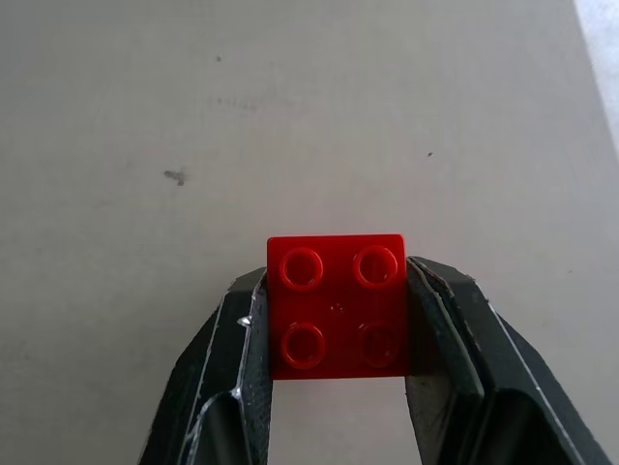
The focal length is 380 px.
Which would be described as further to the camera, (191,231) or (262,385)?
(191,231)

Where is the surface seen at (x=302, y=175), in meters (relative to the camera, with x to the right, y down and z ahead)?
(0.000, -0.020, 0.137)

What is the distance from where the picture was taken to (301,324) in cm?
8.0

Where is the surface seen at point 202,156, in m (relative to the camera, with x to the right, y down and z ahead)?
(-0.037, -0.027, 0.138)

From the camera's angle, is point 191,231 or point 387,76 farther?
point 387,76

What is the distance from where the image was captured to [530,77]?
0.157 m

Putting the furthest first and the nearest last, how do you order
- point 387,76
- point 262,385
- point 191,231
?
point 387,76 > point 191,231 > point 262,385

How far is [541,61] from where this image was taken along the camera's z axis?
16.0 centimetres

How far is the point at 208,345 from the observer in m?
0.065

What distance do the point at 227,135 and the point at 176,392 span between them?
0.335 feet

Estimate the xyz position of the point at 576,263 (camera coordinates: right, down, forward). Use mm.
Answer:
(96, 11, 132)

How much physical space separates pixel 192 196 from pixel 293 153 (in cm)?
3.9

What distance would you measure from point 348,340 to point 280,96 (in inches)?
4.00

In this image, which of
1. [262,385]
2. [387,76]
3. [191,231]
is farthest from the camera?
[387,76]

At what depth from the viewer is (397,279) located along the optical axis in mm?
82

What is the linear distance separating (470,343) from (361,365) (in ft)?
0.085

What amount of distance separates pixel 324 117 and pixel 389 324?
0.090m

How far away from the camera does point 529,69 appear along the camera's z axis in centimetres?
15.8

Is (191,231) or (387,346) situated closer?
(387,346)

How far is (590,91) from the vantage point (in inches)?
6.16

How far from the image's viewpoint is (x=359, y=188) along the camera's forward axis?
0.136m

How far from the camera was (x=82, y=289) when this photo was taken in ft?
0.395

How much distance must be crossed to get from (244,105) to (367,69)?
0.051m
